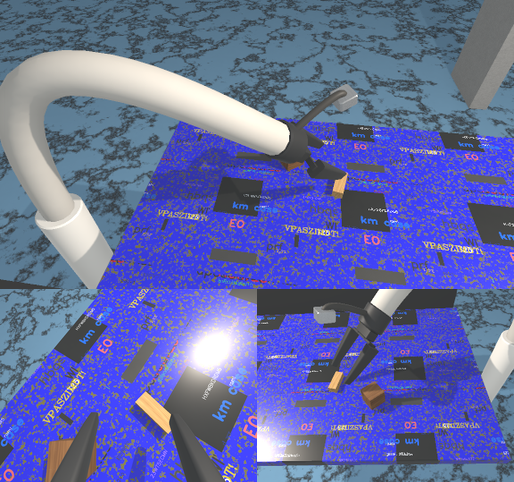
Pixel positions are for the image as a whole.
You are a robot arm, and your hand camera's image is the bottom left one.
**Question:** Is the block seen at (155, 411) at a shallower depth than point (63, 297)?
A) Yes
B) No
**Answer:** A)

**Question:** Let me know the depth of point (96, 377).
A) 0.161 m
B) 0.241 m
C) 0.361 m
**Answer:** B)

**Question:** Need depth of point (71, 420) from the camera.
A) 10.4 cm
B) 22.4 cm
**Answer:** B)

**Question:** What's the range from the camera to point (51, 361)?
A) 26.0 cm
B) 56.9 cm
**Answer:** A)

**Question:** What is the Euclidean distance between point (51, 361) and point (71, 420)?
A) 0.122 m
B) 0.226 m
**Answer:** A)

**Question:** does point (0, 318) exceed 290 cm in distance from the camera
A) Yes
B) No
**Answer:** B)

